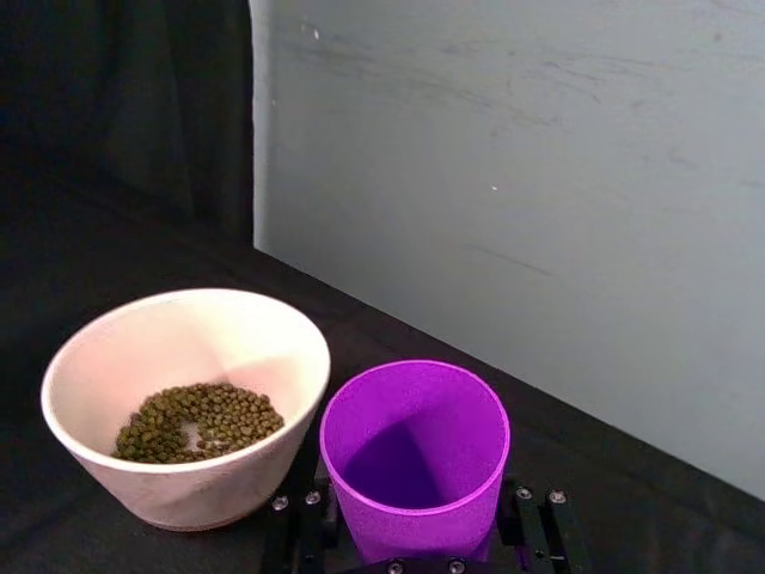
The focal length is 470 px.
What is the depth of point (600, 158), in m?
0.55
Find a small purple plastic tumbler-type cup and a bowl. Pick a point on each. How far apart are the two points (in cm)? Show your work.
Small purple plastic tumbler-type cup: at (415, 437), depth: about 16.1 cm
Bowl: at (160, 341), depth: about 28.2 cm
Gap in the image plane: about 14.6 cm
Depth gap = 28.2 - 16.1 = 12.1 cm
Distance = sqrt(gap in the image plane^2 + depth gap^2) = sqrt(14.6^2 + 12.1^2) = 19.0 cm
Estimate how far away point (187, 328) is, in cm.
29.0
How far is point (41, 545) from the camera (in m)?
0.23
